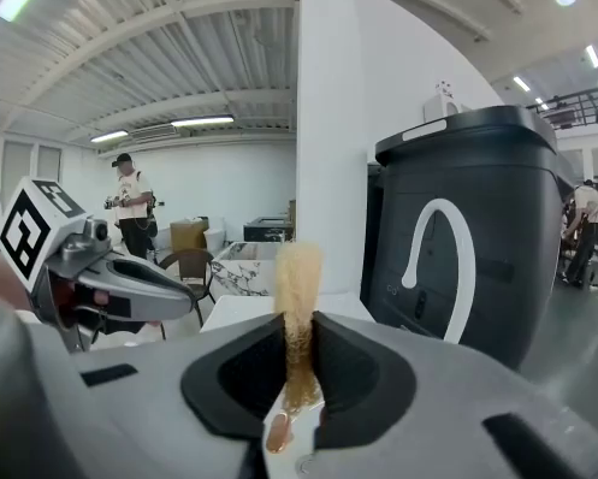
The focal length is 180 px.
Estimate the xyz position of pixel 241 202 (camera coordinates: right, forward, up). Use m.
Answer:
(-1.454, 4.356, 0.908)

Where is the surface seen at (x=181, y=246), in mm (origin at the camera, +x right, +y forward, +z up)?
(-2625, 3646, -186)

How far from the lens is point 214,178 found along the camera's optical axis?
4178 mm

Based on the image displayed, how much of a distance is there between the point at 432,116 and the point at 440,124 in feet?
5.732

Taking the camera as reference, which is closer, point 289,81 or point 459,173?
point 459,173

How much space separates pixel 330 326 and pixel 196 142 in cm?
503.6

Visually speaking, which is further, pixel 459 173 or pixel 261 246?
pixel 261 246

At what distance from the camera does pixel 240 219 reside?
4.447 m

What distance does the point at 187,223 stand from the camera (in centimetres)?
367.3

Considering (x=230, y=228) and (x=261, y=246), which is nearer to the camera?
(x=261, y=246)

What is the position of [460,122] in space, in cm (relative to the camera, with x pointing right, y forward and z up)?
(33.0, 24.5, 23.1)

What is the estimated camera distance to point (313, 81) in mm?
498

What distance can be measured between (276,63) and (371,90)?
141.8 cm

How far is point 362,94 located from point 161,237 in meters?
4.531

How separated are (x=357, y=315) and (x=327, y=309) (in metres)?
0.106

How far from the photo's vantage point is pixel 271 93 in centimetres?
239.4

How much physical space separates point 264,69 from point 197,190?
10.992ft

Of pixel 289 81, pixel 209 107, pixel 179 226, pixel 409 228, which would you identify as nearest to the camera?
pixel 409 228

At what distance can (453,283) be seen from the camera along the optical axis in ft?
1.173

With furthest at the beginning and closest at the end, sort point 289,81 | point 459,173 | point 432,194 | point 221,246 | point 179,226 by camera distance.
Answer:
point 221,246, point 179,226, point 289,81, point 432,194, point 459,173

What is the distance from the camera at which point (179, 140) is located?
11.655 ft

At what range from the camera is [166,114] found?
2.594 metres

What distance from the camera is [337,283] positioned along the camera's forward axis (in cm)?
67.1
